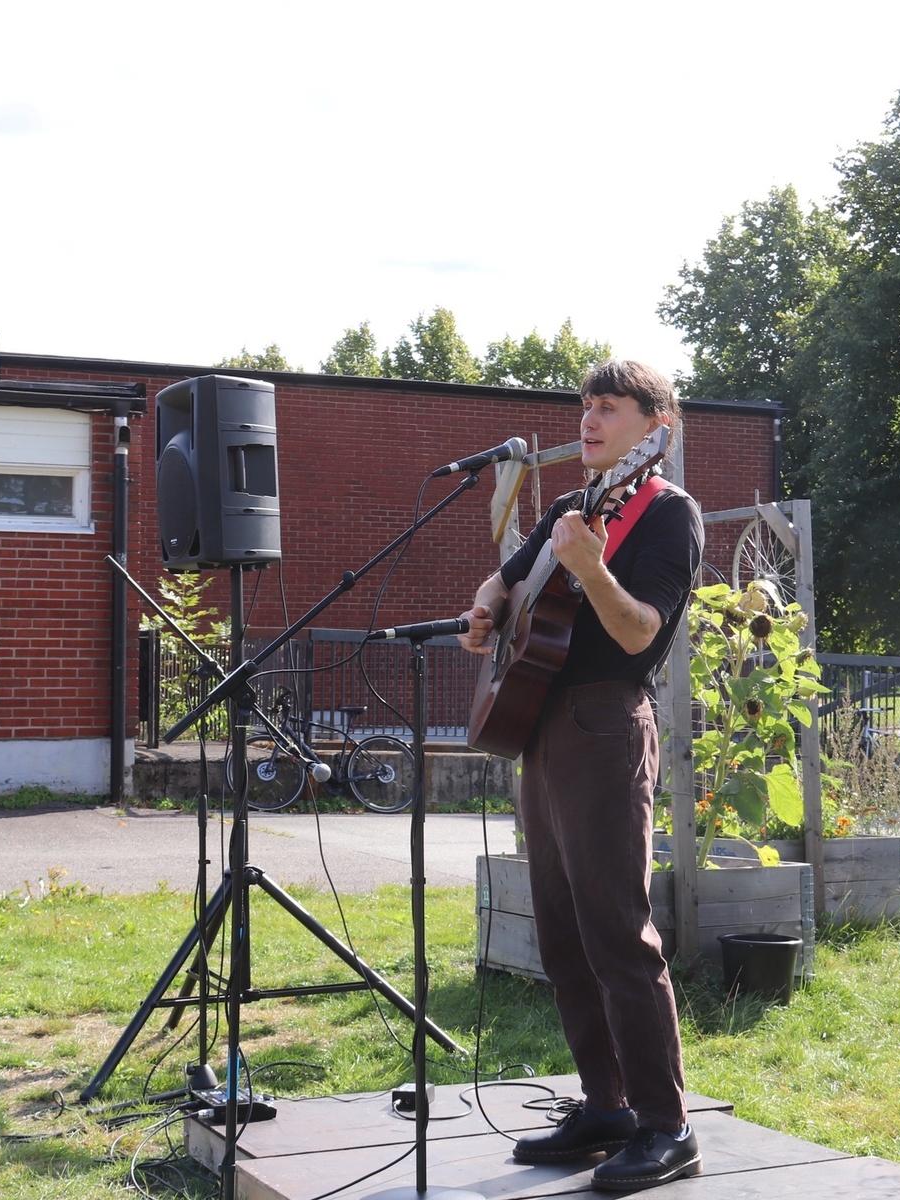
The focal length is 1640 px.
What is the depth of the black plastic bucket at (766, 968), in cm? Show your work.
Edge pixels: (720, 945), (802, 945)
Physical size across the view: about 29.5 cm
Size in the image = 802 - 720 = 82 px
Depth = focal length * physical size / size in the image = 1640 * 29.5 / 82 = 590.0 cm
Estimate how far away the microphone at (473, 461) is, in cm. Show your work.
Edge pixels: (430, 472), (528, 444)
Physical size across the view: about 25.8 cm
Size in the image = sqrt((528 - 430)^2 + (472 - 444)^2) = 102 px
Depth = focal length * physical size / size in the image = 1640 * 25.8 / 102 = 414.8 cm
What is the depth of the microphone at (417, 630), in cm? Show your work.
Edge pixels: (366, 640), (470, 625)
Physical size across the view: about 21.9 cm
Size in the image = sqrt((470 - 366)^2 + (640 - 625)^2) = 105 px
Depth = focal length * physical size / size in the image = 1640 * 21.9 / 105 = 342.1 cm
